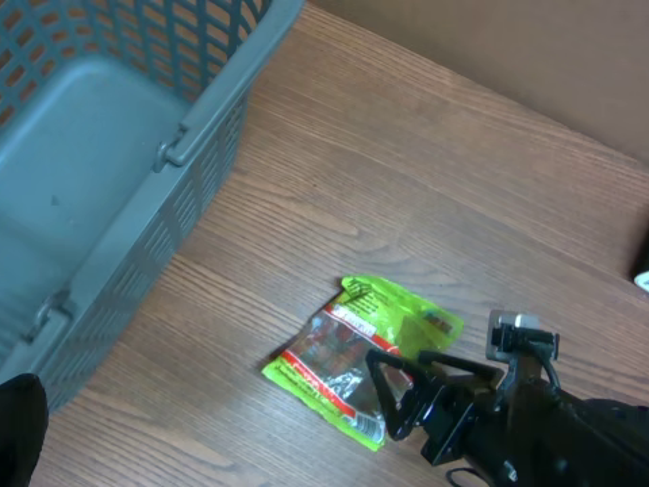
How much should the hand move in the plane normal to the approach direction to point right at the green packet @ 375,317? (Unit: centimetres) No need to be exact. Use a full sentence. To center the green packet @ 375,317 on the tool axis, the gripper moves 11 cm right and 19 cm down.
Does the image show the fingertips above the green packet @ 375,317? No.
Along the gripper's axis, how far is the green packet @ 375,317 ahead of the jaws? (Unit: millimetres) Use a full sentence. The fingertips would come level with the green packet @ 375,317 after a forward move of 299 mm.
